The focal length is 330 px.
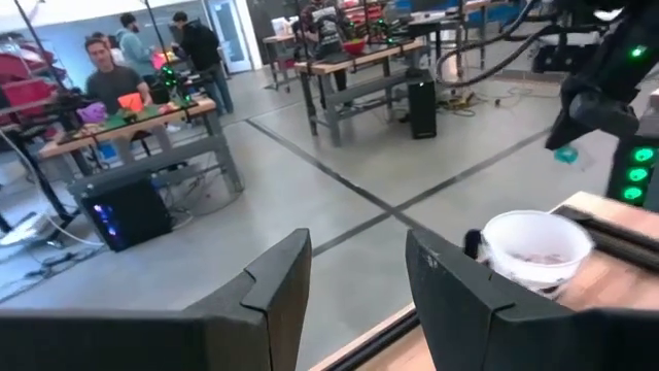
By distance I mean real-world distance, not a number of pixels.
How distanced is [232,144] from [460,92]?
3.060 metres

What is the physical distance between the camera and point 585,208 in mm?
746

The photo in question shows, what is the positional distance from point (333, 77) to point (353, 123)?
716mm

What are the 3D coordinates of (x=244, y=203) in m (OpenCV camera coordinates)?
(-0.768, 0.136, 2.944)

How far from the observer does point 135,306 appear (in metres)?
2.026

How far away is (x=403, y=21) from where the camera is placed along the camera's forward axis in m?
3.914

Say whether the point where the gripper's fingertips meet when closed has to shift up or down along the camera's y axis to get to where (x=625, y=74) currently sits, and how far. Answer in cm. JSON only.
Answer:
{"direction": "up", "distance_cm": 13.5}

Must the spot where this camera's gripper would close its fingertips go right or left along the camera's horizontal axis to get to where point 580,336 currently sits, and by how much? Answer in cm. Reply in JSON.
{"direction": "right", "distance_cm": 2.1}

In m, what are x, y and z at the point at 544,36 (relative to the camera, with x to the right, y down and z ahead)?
(0.232, -0.165, 0.359)

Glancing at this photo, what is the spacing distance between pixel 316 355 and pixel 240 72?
620.9cm

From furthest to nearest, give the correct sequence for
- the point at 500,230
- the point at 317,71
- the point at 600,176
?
the point at 317,71
the point at 600,176
the point at 500,230

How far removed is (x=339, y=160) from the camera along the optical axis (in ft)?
11.074

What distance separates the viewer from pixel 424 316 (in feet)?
0.292

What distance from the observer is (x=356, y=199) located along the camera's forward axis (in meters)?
2.654

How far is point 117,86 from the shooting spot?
9.504ft

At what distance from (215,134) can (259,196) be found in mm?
668

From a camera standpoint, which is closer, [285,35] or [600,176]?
[600,176]

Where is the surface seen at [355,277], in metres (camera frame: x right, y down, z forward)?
(0.138, 0.511, 1.905)

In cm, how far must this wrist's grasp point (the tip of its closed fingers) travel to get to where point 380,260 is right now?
194.5

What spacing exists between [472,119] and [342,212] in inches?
80.64

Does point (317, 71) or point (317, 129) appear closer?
point (317, 71)

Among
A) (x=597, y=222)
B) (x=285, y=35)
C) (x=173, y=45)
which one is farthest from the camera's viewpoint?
(x=285, y=35)

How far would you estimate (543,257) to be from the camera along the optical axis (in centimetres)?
58.3

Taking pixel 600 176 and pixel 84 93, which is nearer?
pixel 600 176

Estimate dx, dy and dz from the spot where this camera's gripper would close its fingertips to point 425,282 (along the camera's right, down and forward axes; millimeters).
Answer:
(15, 6, -21)

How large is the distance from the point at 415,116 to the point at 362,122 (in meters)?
0.910

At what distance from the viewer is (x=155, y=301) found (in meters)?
2.029
